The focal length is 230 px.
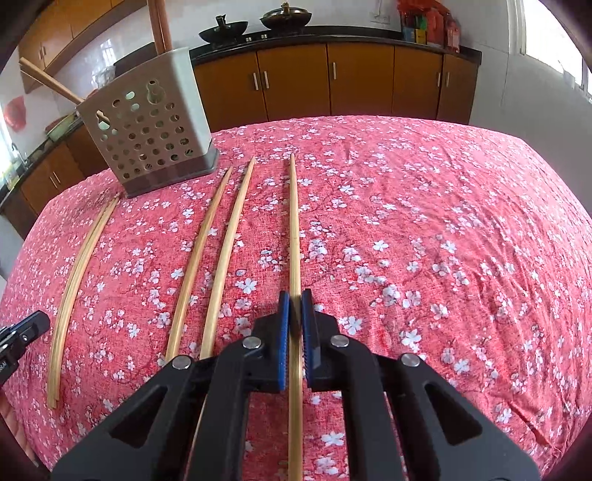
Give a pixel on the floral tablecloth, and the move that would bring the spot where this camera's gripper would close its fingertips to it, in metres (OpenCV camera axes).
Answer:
(444, 241), offset (0.108, -0.036, 0.013)

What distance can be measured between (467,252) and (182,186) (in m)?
0.271

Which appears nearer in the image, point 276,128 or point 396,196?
point 396,196

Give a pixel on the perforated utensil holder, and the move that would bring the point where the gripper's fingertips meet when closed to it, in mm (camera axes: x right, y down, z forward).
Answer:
(147, 125), offset (-145, -149, 39)

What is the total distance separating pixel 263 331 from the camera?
0.288 feet

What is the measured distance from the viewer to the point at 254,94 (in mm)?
1049

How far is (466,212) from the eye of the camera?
0.159 m

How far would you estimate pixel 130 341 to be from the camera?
114 mm

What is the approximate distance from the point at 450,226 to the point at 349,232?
84 millimetres

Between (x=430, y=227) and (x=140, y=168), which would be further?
(x=140, y=168)

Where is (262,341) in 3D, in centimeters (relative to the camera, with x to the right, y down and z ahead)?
(-1.3, 3.8, 7.9)

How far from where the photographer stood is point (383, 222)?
0.528 feet

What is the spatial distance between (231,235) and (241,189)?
0.170ft

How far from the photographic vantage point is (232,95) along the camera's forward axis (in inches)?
40.72

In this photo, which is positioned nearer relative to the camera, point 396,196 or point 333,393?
point 333,393

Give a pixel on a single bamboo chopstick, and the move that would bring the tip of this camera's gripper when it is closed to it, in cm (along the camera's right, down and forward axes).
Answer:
(293,229), offset (-0.2, -4.4, 3.0)

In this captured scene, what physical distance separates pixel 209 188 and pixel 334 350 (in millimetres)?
191

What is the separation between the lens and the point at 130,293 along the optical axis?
5.46 inches

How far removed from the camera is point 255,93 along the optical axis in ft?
3.435

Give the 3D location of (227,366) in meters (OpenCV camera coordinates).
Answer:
(-0.022, 0.041, 0.065)
